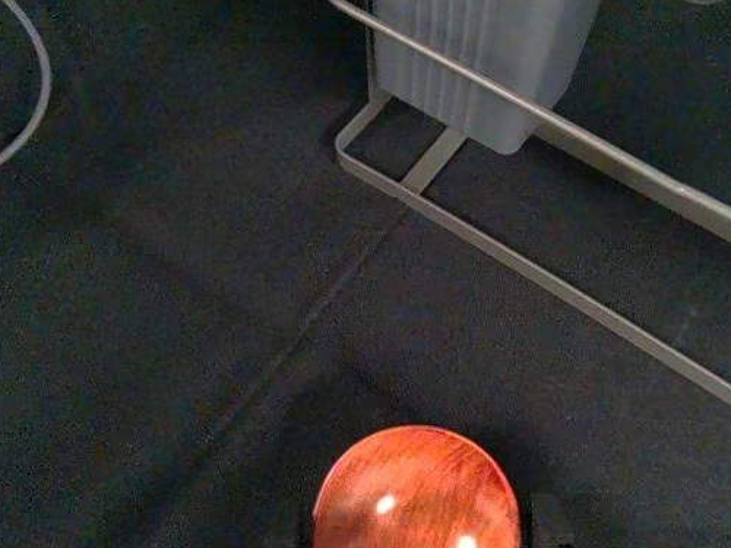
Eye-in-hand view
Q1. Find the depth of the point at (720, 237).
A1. Close to 9 inches.

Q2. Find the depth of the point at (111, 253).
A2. Close to 9 inches.

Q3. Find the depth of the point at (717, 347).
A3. Close to 8 inches.

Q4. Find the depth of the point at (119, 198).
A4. Close to 10 inches.

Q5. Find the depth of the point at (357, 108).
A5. Close to 10 inches.

